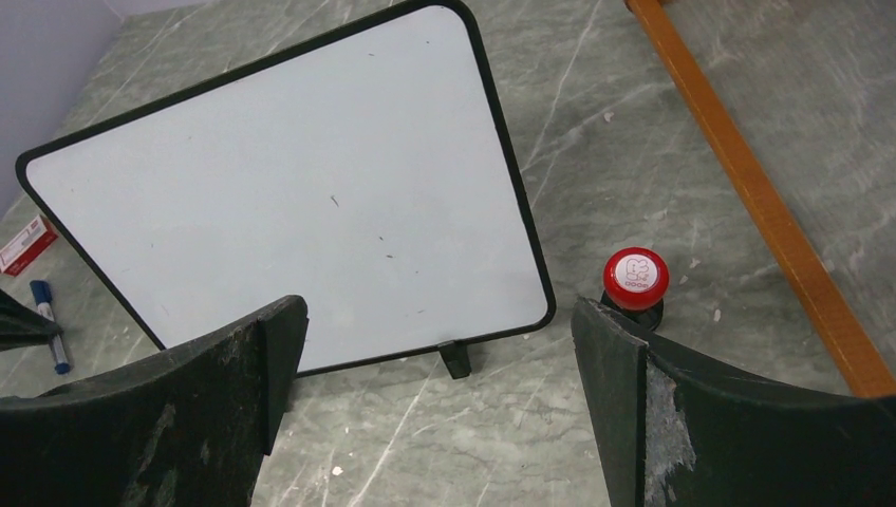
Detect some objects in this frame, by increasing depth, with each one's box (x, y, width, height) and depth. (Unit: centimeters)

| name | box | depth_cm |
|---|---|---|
| brown wooden strip | [627, 0, 269, 397] | 25.4 |
| whiteboard with black frame | [17, 0, 538, 374] | 26.1 |
| red box | [0, 215, 58, 62] | 54.4 |

